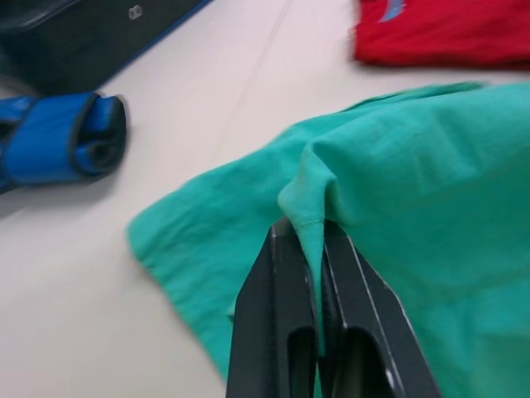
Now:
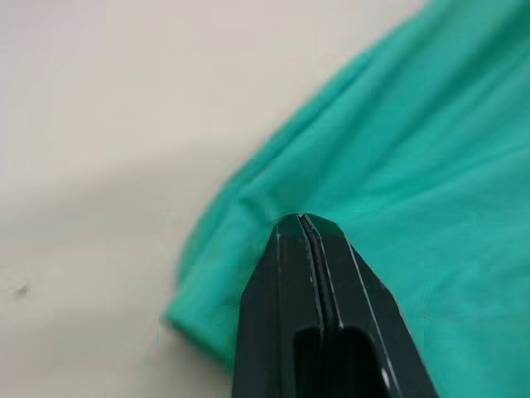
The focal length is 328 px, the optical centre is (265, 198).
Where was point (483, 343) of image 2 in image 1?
out of view
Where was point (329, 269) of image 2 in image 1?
on the gripper
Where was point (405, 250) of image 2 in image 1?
out of view
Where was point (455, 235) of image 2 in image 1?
out of view
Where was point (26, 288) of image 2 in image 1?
out of view
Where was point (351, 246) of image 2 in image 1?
on the gripper
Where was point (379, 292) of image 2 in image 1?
on the gripper
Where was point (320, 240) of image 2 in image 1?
on the gripper
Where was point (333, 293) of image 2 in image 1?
on the gripper
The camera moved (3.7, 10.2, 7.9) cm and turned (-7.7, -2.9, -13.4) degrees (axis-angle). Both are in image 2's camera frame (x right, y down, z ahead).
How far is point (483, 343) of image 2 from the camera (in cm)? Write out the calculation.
Same point in image 1: out of view, so can't triangulate
Depth ≈ 7.8 cm
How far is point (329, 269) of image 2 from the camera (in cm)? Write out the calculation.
Same point in image 1: it moves with the camera, so can't triangulate
Depth ≈ 6.5 cm
